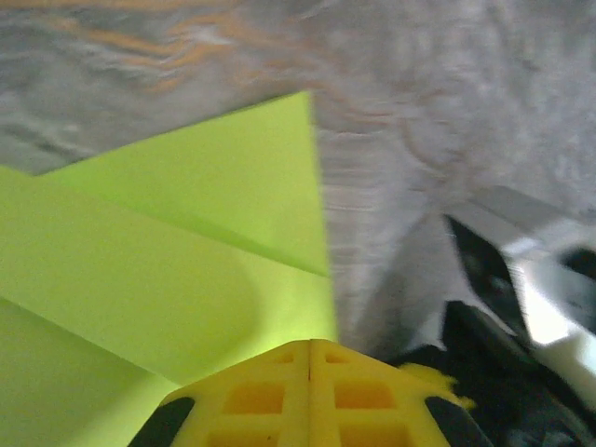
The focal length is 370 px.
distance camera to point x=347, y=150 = 115 millimeters
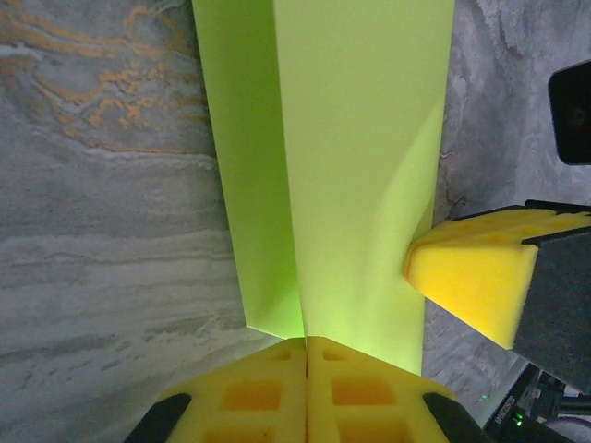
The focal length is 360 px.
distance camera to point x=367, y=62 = 81 millimeters
